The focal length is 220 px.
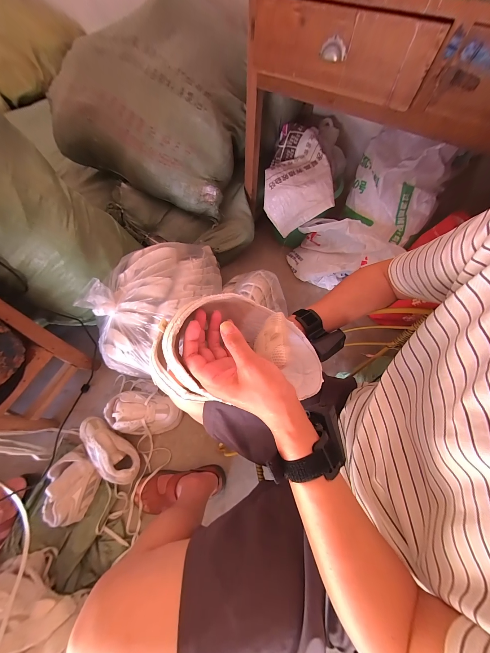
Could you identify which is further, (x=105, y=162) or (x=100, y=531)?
(x=105, y=162)

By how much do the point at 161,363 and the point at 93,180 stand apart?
1.252 metres

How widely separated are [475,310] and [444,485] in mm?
183

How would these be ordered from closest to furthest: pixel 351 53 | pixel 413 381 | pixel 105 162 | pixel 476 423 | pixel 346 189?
pixel 476 423 < pixel 413 381 < pixel 351 53 < pixel 105 162 < pixel 346 189

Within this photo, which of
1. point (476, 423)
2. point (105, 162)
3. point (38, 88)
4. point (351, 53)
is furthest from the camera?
point (38, 88)

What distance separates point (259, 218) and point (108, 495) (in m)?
1.293

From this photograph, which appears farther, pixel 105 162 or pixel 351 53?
pixel 105 162

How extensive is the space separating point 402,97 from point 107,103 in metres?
0.817

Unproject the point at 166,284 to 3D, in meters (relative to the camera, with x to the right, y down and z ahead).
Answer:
(-0.243, -0.131, 0.681)

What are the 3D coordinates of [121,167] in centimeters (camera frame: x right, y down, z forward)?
(-47.0, -60.6, 84.0)

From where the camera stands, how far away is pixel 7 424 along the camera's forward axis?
607 millimetres

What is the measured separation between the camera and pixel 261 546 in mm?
324

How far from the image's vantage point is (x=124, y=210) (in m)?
0.947

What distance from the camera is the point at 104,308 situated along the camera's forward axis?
62.4cm

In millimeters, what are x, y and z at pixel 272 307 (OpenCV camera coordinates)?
(92, -65, 741)

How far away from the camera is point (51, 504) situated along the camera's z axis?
611 millimetres

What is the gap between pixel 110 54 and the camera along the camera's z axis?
2.224 feet

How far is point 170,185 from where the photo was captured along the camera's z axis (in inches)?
31.92

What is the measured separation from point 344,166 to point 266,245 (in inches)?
18.84

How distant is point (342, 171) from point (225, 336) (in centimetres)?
114.0

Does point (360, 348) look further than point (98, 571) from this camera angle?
Yes

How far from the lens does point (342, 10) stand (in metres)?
0.425

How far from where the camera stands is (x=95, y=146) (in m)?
0.788
